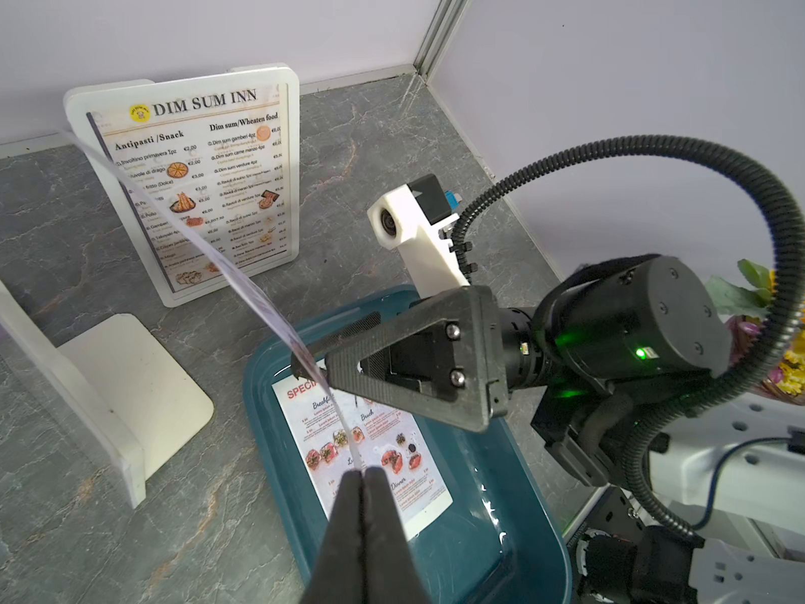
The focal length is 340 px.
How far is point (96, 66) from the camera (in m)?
0.41
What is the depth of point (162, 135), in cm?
26.0
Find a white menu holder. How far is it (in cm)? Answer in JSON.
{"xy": [128, 405], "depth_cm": 34.7}
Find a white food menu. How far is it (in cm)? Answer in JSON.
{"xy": [387, 437], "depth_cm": 40.8}
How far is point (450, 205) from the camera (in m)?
0.22
